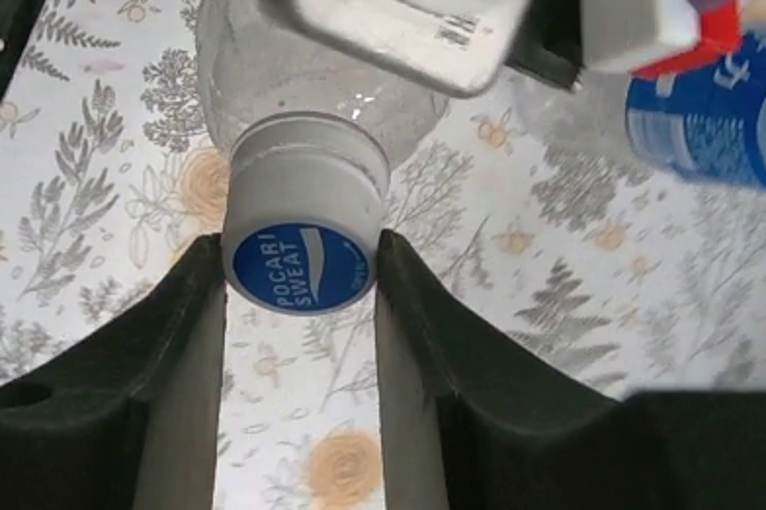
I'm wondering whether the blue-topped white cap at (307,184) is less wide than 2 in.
yes

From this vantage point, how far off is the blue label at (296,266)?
5.3 in

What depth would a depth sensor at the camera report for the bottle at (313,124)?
5.7 in

